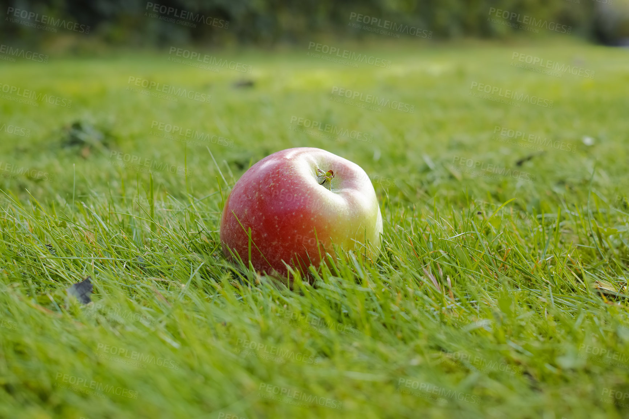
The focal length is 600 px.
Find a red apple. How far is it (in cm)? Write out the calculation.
Pixel: (300, 211)
Endpoints: (221, 225), (375, 197)
Span in the image = √((375 − 221)² + (225 − 197)²) = 157 px
Real span ≈ 7.6 cm
Depth = focal length × real span / span in the image = 600 × 7.6 / 157 = 29.0 cm
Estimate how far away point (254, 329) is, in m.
0.252
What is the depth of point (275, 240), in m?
0.291
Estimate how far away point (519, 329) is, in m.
0.256
